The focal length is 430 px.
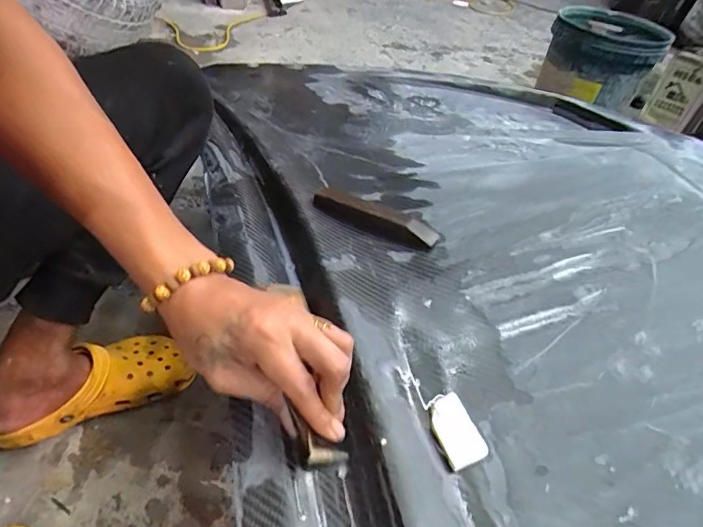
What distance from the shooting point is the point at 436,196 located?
483 millimetres

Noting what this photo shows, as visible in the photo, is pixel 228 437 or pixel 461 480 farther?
pixel 228 437

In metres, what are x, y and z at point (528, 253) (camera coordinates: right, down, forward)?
(0.166, -0.010, 0.404)

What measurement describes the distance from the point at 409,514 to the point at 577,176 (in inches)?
15.43

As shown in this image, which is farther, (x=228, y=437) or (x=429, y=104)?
(x=429, y=104)

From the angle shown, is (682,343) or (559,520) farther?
(682,343)

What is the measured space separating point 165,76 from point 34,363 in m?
0.368

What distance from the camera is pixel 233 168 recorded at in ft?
1.725

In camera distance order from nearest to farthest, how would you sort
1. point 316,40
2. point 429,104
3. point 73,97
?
point 73,97 → point 429,104 → point 316,40

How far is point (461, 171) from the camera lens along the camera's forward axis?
1.721ft

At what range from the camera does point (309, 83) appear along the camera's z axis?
719 millimetres

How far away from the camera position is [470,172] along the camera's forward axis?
517mm

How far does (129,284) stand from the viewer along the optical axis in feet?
2.501

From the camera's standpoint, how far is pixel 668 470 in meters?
0.273

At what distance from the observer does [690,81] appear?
1.416 meters

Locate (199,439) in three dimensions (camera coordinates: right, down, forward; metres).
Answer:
(-0.211, 0.245, 0.597)

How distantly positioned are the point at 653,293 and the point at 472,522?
9.56 inches

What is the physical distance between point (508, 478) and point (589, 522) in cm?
4.9

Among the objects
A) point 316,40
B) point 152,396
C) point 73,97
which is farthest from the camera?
point 316,40

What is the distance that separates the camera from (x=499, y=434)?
0.299 m

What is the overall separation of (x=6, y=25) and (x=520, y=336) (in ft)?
1.405

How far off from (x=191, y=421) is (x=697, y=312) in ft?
1.973

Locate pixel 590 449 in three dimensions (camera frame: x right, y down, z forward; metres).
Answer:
(0.159, 0.124, 0.287)
